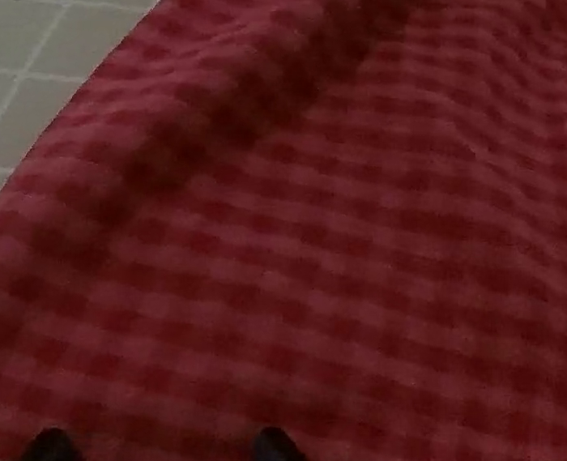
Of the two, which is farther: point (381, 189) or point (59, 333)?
point (381, 189)

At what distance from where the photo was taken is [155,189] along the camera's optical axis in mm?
170

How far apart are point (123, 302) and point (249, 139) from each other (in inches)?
2.58

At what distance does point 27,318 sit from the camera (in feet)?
0.472

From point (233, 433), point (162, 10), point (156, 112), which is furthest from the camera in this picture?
point (162, 10)

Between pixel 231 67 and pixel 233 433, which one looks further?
pixel 231 67

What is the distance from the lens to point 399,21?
0.226 meters

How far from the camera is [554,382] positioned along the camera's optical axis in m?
0.160

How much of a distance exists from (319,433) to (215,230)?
0.063 metres

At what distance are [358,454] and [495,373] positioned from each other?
0.153 ft

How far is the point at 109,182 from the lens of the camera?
16.3 cm

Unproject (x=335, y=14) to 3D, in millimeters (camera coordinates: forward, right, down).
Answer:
(205, 21, -76)

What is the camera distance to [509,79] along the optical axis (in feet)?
0.727

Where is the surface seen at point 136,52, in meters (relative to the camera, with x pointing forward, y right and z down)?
(0.195, -0.048, -0.062)

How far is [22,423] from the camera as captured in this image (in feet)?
0.431

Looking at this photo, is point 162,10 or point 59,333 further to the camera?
point 162,10

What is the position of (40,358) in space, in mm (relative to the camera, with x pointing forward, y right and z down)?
(141, -61, 32)

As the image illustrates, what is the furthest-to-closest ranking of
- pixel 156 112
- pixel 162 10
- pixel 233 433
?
1. pixel 162 10
2. pixel 156 112
3. pixel 233 433

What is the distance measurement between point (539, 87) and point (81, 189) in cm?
18.1

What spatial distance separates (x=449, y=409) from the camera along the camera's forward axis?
15.3 cm

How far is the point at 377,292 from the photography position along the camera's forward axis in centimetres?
16.6

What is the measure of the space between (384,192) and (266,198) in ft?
0.121

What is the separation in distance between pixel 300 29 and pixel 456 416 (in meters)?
0.131
